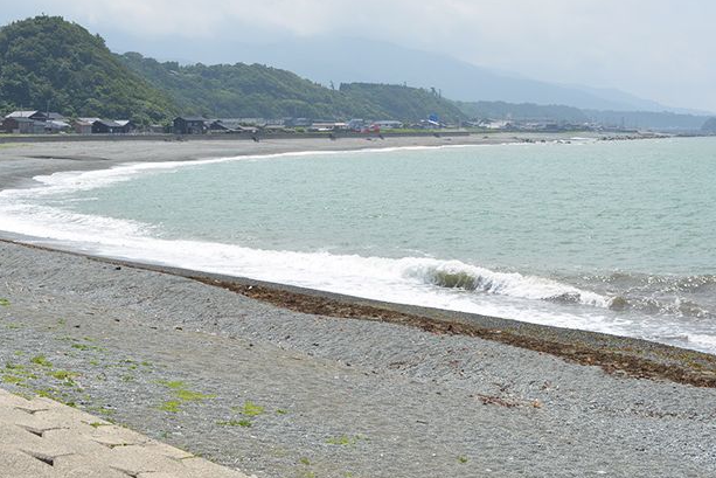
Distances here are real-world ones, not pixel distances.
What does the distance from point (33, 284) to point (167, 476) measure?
15.3 metres

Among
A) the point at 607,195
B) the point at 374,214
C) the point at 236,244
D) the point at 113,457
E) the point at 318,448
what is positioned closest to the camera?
the point at 113,457

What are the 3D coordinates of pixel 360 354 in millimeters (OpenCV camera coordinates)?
(42, 2067, 15600)

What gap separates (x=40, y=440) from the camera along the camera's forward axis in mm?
7194

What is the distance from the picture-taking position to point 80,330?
14.6 meters

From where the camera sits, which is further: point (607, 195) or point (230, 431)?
point (607, 195)

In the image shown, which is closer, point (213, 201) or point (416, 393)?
point (416, 393)

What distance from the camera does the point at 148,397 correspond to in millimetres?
10415

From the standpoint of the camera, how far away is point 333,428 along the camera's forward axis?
10.2m

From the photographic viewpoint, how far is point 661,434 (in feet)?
37.8

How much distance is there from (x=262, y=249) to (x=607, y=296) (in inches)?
518

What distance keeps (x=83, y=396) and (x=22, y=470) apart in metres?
4.09

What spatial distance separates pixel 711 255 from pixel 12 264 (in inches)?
969

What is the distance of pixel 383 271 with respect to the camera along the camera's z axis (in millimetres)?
27128

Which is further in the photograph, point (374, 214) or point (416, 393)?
point (374, 214)

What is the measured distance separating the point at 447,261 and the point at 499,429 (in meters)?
17.8

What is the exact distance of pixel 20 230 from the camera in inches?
1307

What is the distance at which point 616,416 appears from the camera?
40.5 ft

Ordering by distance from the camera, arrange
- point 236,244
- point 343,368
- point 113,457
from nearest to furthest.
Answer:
point 113,457, point 343,368, point 236,244

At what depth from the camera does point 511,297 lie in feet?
77.5

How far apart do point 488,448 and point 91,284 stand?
44.0 ft

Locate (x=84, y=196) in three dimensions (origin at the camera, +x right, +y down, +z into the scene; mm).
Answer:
(-15717, -2419, 49822)

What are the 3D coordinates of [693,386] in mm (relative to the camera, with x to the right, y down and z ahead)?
(5498, 2412, 14333)
